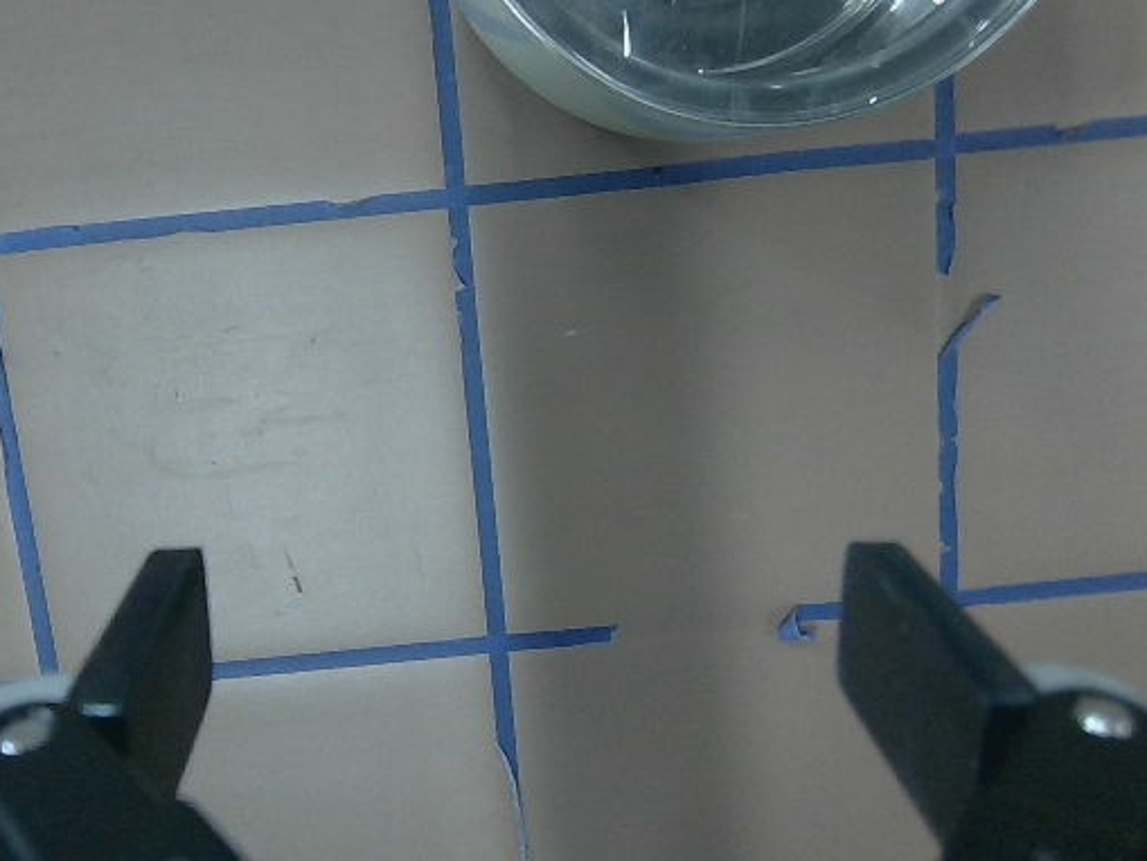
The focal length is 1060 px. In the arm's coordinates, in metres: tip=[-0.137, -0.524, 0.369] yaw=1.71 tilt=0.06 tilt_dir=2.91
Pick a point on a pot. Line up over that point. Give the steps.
Pot: pixel (609, 98)
Going straight down, the gripper lands at: (471, 282)
Gap right in the picture ~ 0.050 m
Gap up in the picture ~ 0.083 m
Picture right, in the arm's axes = (cos(yaw), sin(yaw)) = (cos(1.71), sin(1.71)) = (-0.139, 0.990)
Picture up, in the arm's axes = (-sin(yaw), cos(yaw)) = (-0.990, -0.139)
Move = gap right * picture right + gap up * picture up = 0.050 * (-0.139, 0.990) + 0.083 * (-0.990, -0.139) = (-0.089, 0.038) m
New position = tip + move = (-0.137, -0.524) + (-0.089, 0.038) = (-0.226, -0.486) m
Distance to move = sqrt((-0.089)**2 + 0.038**2) = 0.097 m
Lined up before moving (within 0.02 m)? 0.097 >= 0.02, so no
